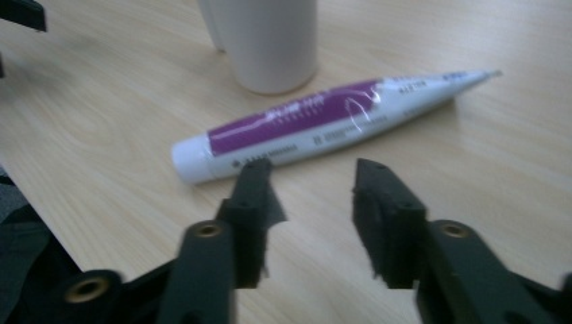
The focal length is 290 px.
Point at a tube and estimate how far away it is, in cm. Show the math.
Location: (331, 119)
Edges: (175, 169), (486, 70)
Size in pixels = √((486 − 175)² + (169 − 70)²) = 326 px
Real size ≈ 19.4 cm
Depth = focal length × real size / size in pixels = 290 × 19.4 / 326 = 17.3 cm
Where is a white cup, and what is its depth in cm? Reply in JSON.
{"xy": [263, 30], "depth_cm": 18.1}
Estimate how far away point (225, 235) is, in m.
0.068
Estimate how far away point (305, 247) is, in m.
0.154
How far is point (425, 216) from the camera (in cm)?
7.2
